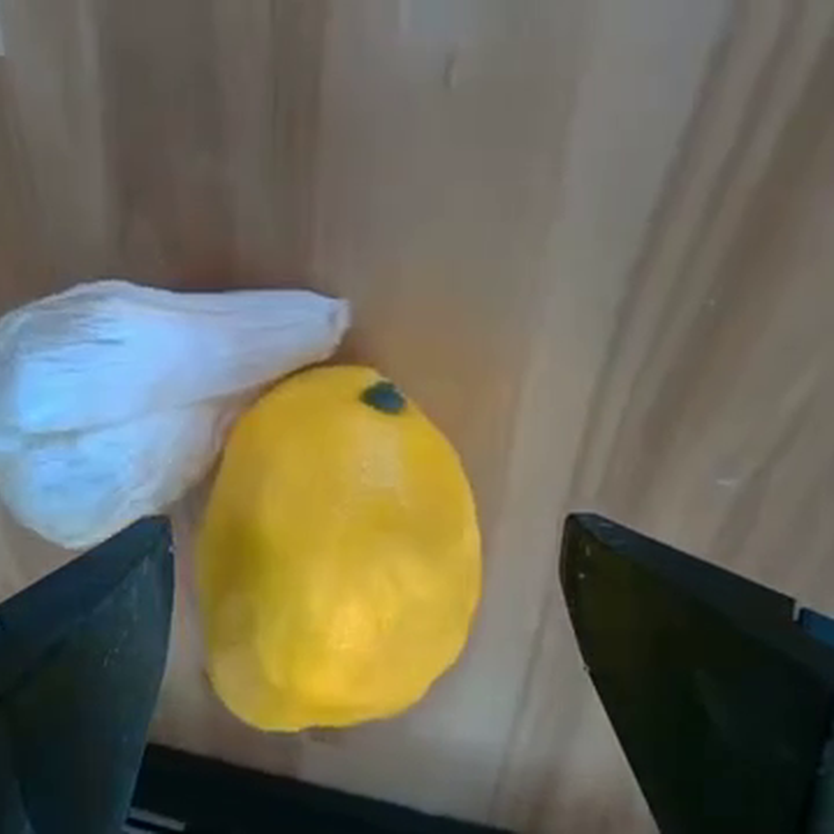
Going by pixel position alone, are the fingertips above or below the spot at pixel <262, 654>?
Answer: Above.
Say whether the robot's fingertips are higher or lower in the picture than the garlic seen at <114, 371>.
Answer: Lower.
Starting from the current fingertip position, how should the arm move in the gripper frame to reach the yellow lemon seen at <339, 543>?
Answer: 0.6 centimetres left, 0.1 centimetres up, 0.0 centimetres back.
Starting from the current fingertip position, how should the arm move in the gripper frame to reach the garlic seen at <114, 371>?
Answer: 3.9 centimetres left, 2.4 centimetres up, 0.7 centimetres forward.
